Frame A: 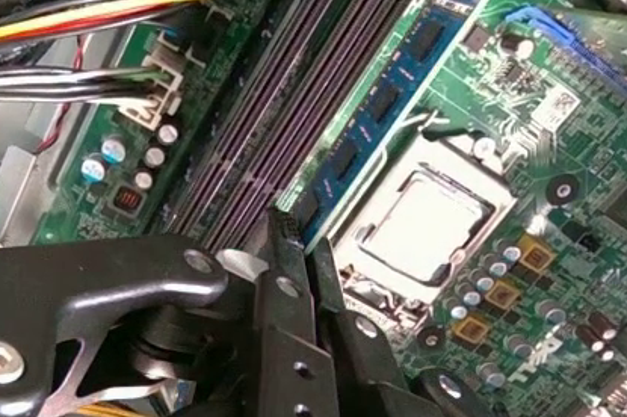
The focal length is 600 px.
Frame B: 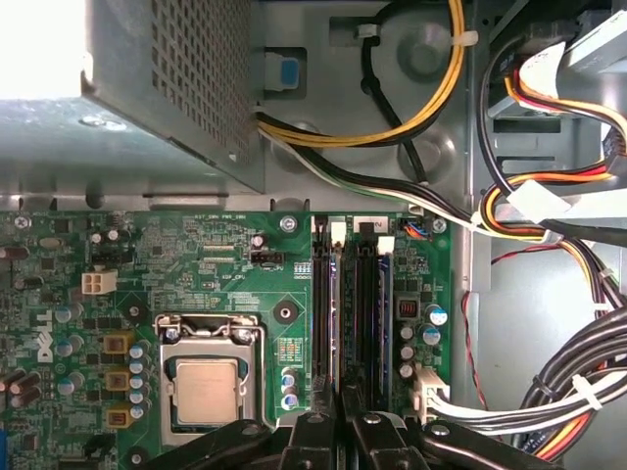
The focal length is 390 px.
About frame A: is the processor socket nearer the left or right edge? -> right
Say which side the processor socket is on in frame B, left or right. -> left
